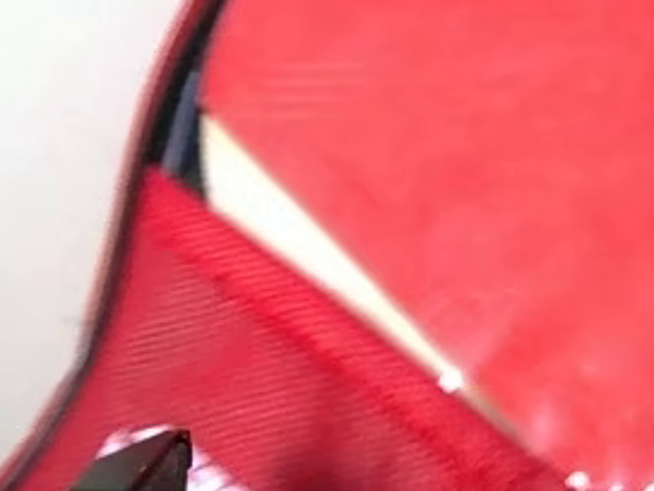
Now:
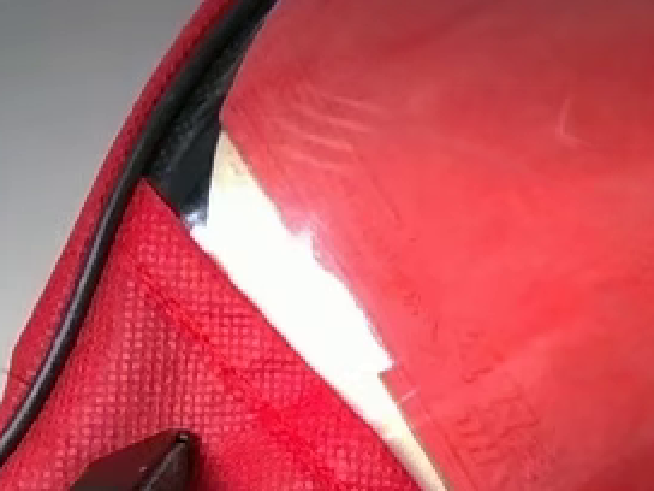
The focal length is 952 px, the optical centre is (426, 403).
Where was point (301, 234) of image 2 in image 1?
[281, 179]
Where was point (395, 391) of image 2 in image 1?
[368, 275]
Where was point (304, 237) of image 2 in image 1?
[283, 181]
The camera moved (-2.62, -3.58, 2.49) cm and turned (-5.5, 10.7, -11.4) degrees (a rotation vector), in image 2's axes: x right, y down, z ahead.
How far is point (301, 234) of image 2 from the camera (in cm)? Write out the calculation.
In image 1: (281, 179)
Lens distortion: small
Corrected for the turn = (281, 179) rotated by (5.5, -10.7, 11.4) degrees = (147, 23)
Disparity in y = 23 - 234 = -211 px
Pixels from centre = 23 - 403 = -380 px
Depth = (focal length * move down - pixels from centre * move ahead) / disparity = (952 * (-3.58) - (-380) * 2.49) / (-211) = (-3408.16 - (-946.2)) / (-211) = -2461.96 / (-211) = 11.7 cm
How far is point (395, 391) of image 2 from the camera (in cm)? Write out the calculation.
In image 1: (368, 275)
Lens distortion: small
Corrected for the turn = (368, 275) rotated by (5.5, -10.7, 11.4) degrees = (221, 148)
Disparity in y = 148 - 391 = -243 px
Pixels from centre = 148 - 403 = -255 px
Depth = (focal length * move down - pixels from centre * move ahead) / disparity = (952 * (-3.58) - (-255) * 2.49) / (-243) = (-3408.16 - (-634.95)) / (-243) = -2773.21 / (-243) = 11.4 cm
